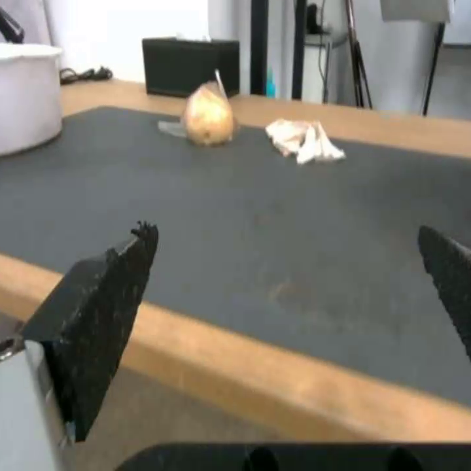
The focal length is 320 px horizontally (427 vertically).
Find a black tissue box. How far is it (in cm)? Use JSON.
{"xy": [190, 57], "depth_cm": 74.0}
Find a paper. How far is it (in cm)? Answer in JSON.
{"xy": [303, 140], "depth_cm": 49.0}
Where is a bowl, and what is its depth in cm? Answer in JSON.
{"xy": [2, 99], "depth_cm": 40.4}
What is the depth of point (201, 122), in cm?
46.9
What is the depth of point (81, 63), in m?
1.063
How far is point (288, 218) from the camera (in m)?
0.331
